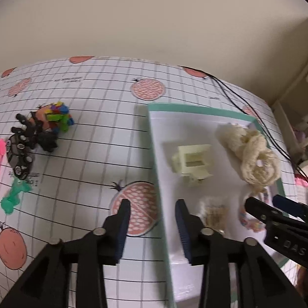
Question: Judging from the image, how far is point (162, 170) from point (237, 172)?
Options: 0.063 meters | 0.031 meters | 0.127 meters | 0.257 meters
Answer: 0.127 meters

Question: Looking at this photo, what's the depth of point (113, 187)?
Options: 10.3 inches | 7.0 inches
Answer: 7.0 inches

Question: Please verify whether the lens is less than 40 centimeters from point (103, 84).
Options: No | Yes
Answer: Yes

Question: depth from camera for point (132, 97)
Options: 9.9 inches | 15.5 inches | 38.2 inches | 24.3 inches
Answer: 9.9 inches

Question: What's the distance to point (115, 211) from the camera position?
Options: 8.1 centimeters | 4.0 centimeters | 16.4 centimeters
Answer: 16.4 centimeters

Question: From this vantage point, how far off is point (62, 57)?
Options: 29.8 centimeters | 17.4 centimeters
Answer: 29.8 centimeters

